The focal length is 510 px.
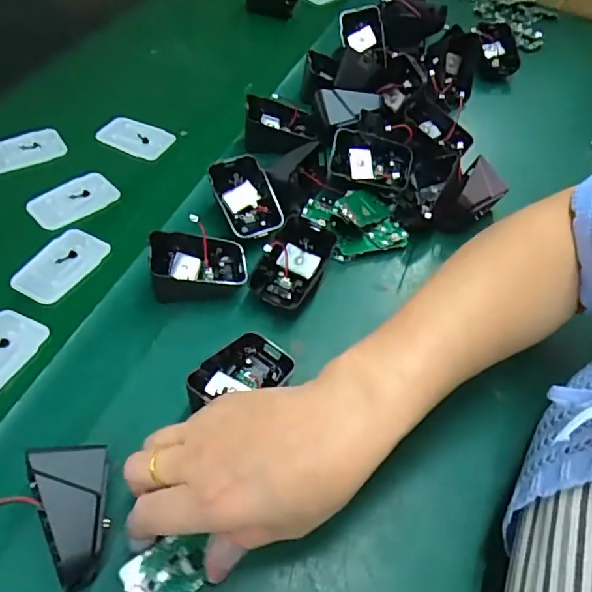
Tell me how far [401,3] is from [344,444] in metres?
0.502

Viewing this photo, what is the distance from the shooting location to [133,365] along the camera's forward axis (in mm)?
350

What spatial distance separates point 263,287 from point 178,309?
0.064 m

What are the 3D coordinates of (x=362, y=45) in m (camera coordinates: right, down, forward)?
(0.075, -0.282, 0.572)

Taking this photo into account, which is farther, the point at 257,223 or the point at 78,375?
the point at 257,223

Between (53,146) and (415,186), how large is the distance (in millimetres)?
336

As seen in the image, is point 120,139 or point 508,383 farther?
point 120,139

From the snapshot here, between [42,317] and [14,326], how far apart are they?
0.060 ft

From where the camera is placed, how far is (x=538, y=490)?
0.237 metres

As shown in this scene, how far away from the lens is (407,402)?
0.237 metres

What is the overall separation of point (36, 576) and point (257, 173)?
0.304 meters

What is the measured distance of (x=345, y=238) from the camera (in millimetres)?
416

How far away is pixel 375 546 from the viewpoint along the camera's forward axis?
286 mm

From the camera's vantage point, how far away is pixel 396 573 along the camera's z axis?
278mm

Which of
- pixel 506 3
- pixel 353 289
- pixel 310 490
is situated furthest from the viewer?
pixel 506 3

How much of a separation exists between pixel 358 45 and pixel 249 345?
407mm

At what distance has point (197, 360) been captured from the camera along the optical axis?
0.361 meters

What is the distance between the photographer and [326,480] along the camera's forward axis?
224 mm

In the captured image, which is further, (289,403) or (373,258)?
(373,258)

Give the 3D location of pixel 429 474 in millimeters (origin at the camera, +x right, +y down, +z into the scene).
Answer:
(83, 110, 313)

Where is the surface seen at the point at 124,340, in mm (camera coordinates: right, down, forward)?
(-120, 31, 356)

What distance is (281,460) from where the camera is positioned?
0.225 m

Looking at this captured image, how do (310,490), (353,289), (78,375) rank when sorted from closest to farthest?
(310,490), (78,375), (353,289)
